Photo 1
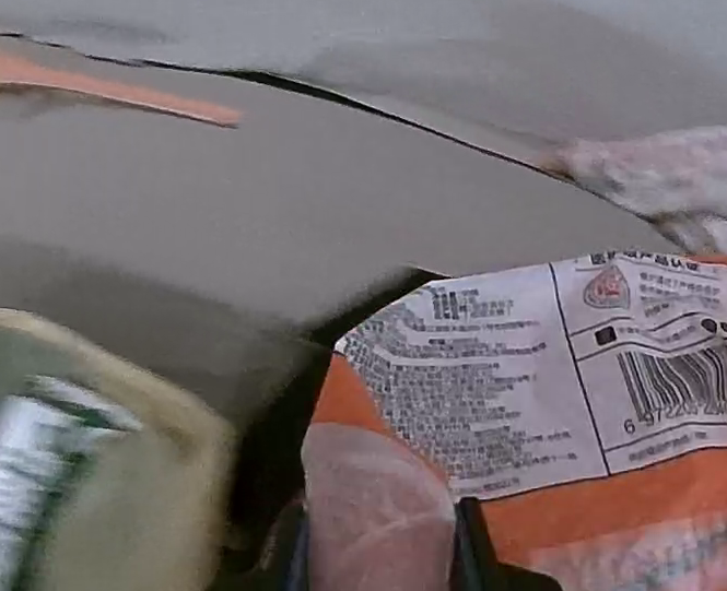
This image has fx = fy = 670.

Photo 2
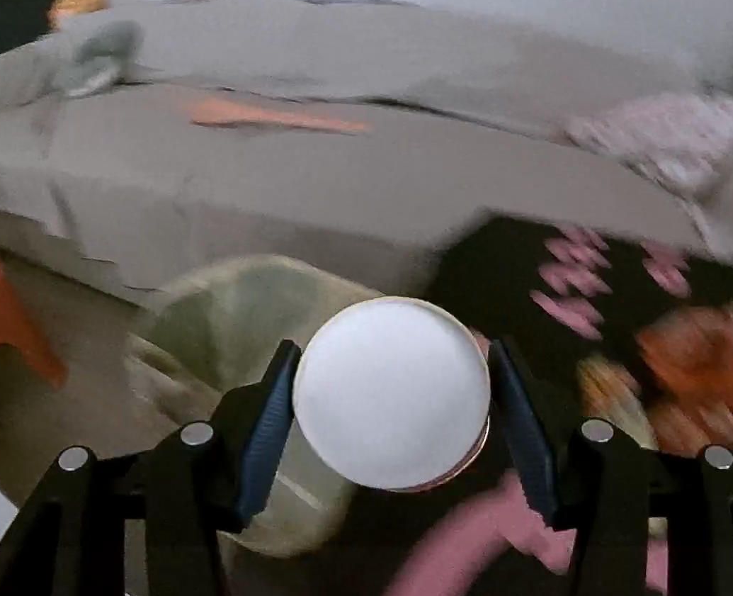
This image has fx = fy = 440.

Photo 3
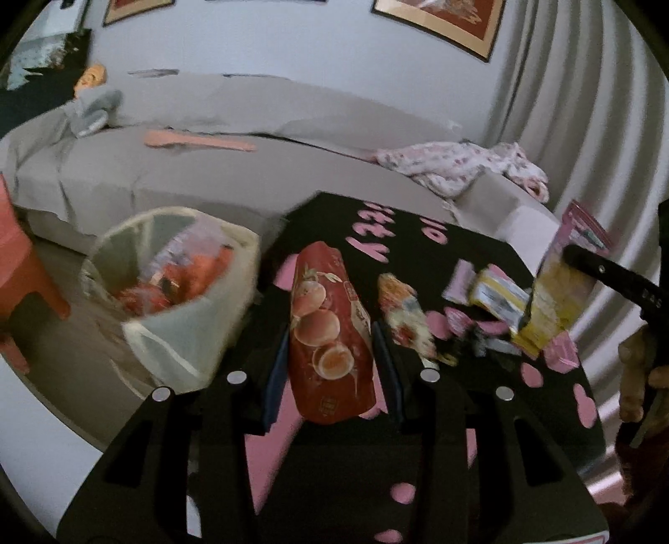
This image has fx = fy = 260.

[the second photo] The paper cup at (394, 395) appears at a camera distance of 101 mm.
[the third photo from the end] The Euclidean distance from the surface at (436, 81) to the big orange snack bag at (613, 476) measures 1000 mm.
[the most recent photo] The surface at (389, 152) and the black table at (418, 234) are 659 mm apart.
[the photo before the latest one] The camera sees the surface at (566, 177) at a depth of 788 mm.
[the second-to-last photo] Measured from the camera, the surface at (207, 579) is 48 mm away.
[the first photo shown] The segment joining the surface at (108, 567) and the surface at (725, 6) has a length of 1385 mm.
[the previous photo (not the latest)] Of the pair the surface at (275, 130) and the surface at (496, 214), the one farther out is the surface at (275, 130).
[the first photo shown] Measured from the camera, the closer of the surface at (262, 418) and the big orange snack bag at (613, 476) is the big orange snack bag at (613, 476).
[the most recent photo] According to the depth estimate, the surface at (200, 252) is 272 mm from the camera.
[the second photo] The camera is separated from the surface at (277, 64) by 1105 mm.
